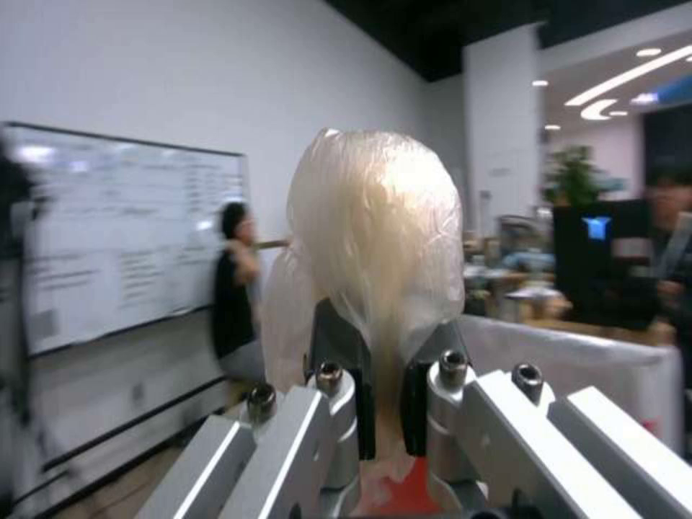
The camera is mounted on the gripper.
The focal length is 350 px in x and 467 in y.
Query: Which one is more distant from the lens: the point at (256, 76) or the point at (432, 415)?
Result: point at (256, 76)
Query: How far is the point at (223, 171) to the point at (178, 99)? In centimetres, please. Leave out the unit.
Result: 43
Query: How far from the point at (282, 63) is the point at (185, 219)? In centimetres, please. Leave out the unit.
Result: 126
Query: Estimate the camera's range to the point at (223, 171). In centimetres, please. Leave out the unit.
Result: 233
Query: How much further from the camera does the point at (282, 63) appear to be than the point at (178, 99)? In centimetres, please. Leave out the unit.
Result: 53
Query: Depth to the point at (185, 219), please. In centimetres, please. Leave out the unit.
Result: 217
